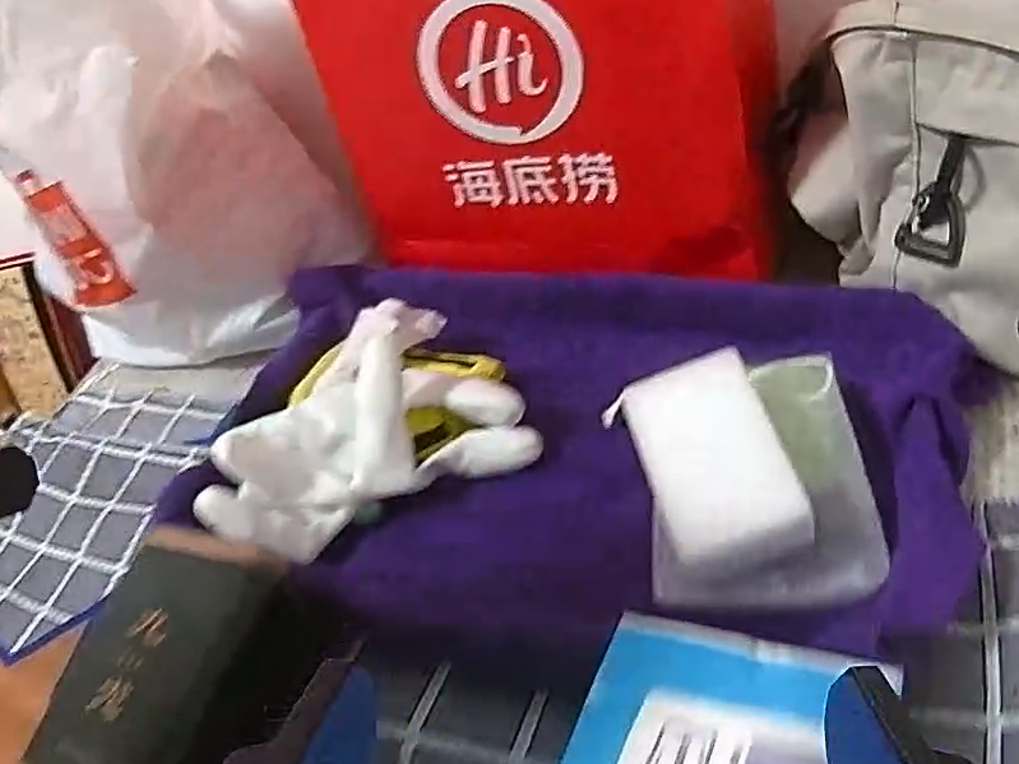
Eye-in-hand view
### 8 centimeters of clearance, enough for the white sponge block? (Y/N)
Y

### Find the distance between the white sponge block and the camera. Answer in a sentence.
The camera's distance to the white sponge block comes out to 27.3 centimeters.

